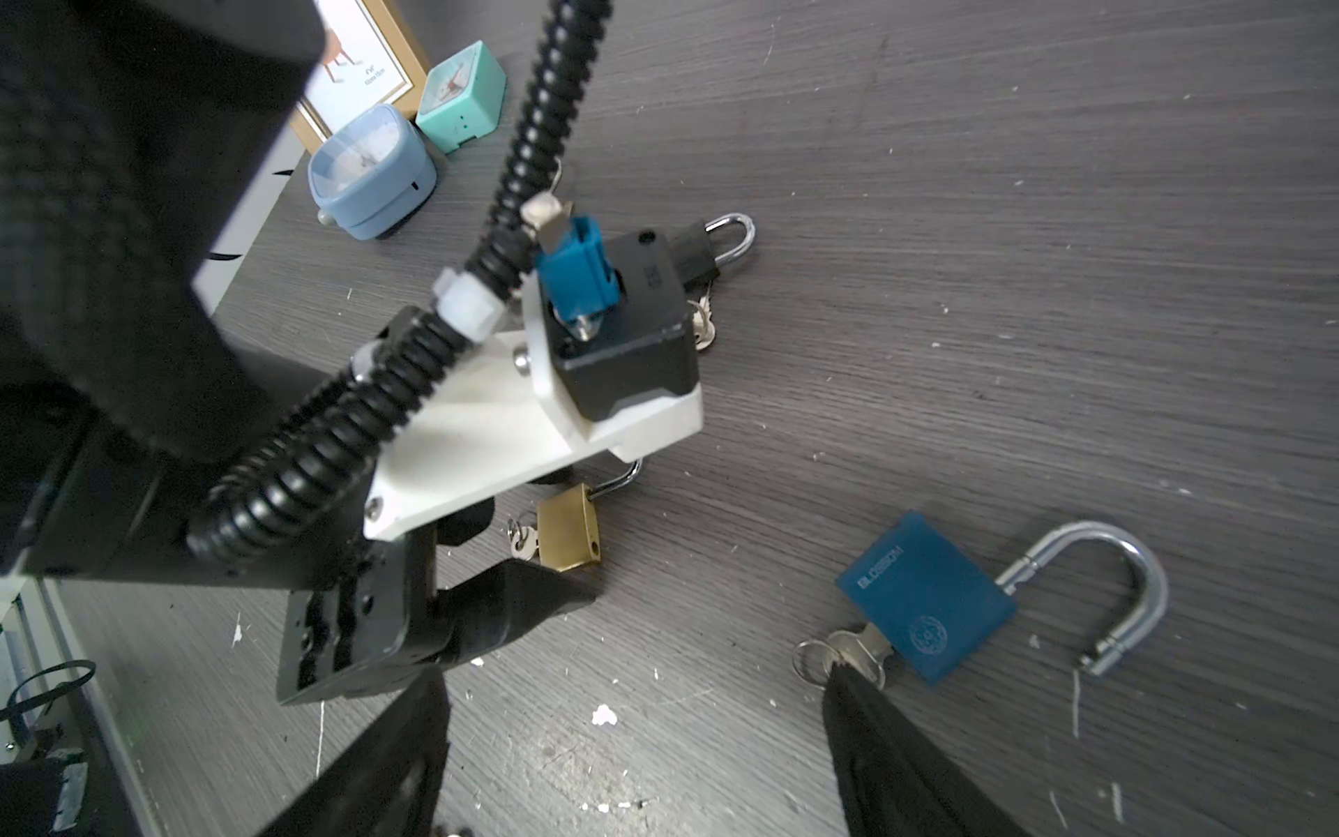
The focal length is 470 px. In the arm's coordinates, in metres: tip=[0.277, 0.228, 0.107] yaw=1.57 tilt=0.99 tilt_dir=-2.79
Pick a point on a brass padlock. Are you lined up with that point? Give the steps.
Brass padlock: at (565, 515)
Spot straight below the gripper: (755, 673)
Gap right in the picture ≈ -0.078 m
Gap up in the picture ≈ 0.061 m
Picture right, in the arm's axes = (cos(yaw), sin(yaw)) = (cos(1.57), sin(1.57)) = (0.001, 1.000)
Picture up, in the arm's axes = (-sin(yaw), cos(yaw)) = (-1.000, 0.001)
Move = gap right · picture right + gap up · picture up = -0.078 · (0.001, 1.000) + 0.061 · (-1.000, 0.001) = (-0.061, -0.078) m
Target = tip + move = (0.277, 0.228) + (-0.061, -0.078) = (0.216, 0.150) m
Length of the move = √((-0.061)² + (-0.078)²) = 0.099 m
Lined up (within 0.02 m)? 0.099 ≥ 0.02, so no
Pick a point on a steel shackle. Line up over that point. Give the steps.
Steel shackle: at (1132, 629)
Spot straight below the gripper: (755, 673)
Gap right in the picture ≈ 0.107 m
Gap up in the picture ≈ 0.011 m
Picture right, in the arm's axes = (cos(yaw), sin(yaw)) = (cos(1.57), sin(1.57)) = (0.001, 1.000)
Picture up, in the arm's axes = (-sin(yaw), cos(yaw)) = (-1.000, 0.001)
Move = gap right · picture right + gap up · picture up = 0.107 · (0.001, 1.000) + 0.011 · (-1.000, 0.001) = (-0.011, 0.107) m
Target = tip + move = (0.277, 0.228) + (-0.011, 0.107) = (0.266, 0.335) m
Length of the move = √((-0.011)² + 0.107²) = 0.108 m
Already lined up (within 0.02 m)? 0.108 ≥ 0.02, so no
